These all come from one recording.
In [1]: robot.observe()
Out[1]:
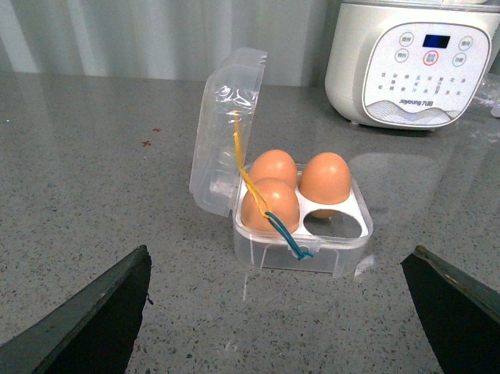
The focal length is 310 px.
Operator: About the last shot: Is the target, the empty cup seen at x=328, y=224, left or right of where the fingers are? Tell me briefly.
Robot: Right, I think.
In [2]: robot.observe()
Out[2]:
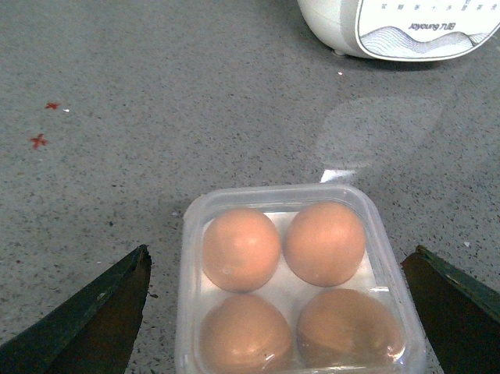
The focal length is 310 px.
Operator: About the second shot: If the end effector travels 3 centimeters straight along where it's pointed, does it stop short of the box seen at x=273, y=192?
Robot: Yes.
